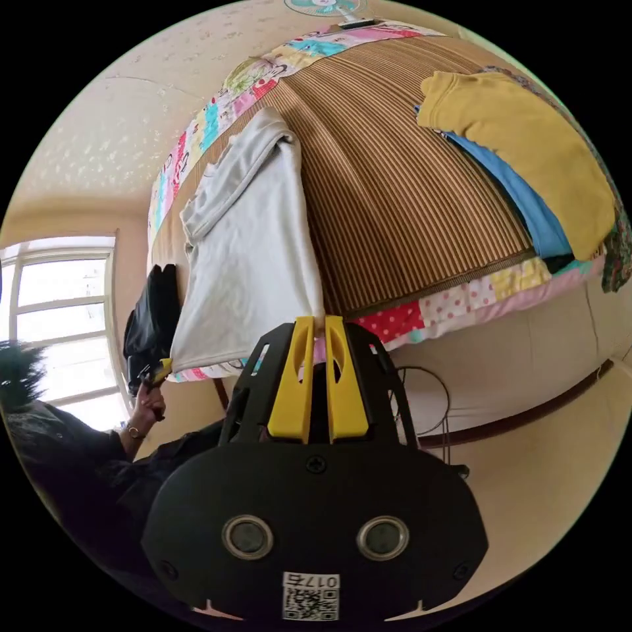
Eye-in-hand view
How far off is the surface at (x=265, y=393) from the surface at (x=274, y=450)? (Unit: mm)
27 mm
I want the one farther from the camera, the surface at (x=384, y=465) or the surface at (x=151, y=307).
the surface at (x=151, y=307)
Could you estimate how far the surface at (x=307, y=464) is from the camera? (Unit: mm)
45 mm
